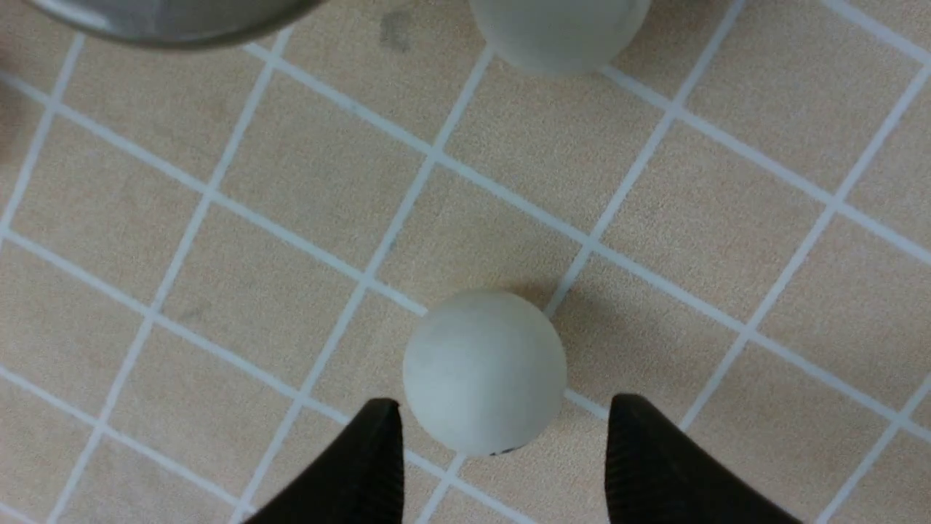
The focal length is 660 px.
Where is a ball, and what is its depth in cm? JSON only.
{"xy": [483, 355], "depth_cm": 14.6}
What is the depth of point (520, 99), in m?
0.17
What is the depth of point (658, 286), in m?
0.18
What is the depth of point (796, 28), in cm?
16.2
